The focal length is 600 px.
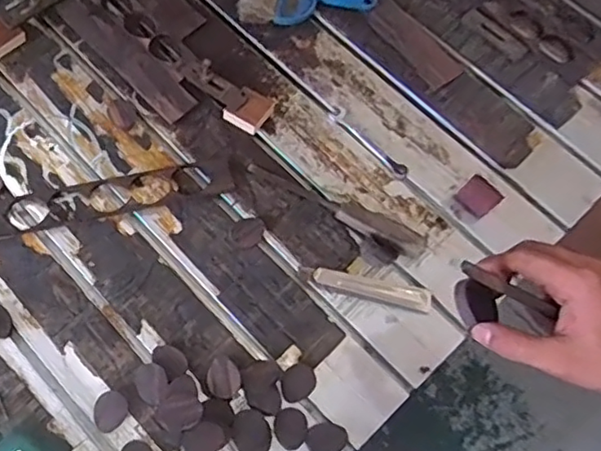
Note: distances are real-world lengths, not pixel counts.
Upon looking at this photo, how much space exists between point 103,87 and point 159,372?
393 millimetres

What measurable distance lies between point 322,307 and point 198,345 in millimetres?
156

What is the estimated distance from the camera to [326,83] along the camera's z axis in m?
0.85

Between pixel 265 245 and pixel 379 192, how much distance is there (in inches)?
6.61

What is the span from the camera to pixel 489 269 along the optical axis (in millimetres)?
487

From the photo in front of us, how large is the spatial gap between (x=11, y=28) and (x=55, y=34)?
0.06m

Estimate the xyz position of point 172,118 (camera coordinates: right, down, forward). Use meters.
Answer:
(-0.172, -0.141, 0.771)

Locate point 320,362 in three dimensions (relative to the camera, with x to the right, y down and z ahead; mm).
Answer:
(15, 158, 705)

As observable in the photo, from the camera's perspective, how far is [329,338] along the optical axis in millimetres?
714

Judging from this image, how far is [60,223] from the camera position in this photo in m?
0.69

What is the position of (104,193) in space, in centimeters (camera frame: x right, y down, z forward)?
(-24.9, -4.1, 72.0)

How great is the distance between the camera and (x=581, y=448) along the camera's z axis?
1.51 metres

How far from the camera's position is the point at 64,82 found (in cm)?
76.2

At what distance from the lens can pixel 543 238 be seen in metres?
0.85

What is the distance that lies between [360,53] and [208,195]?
308mm

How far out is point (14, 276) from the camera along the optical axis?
65.3cm

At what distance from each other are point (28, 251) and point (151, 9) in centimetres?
39.2

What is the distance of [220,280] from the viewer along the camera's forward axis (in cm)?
71.1
